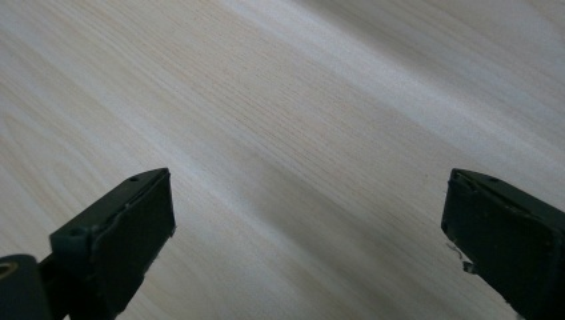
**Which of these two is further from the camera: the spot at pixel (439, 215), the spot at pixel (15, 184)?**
the spot at pixel (15, 184)

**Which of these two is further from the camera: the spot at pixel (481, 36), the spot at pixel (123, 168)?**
the spot at pixel (123, 168)

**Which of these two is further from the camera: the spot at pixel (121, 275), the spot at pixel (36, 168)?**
the spot at pixel (36, 168)

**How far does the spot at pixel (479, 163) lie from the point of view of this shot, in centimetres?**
12.2 centimeters

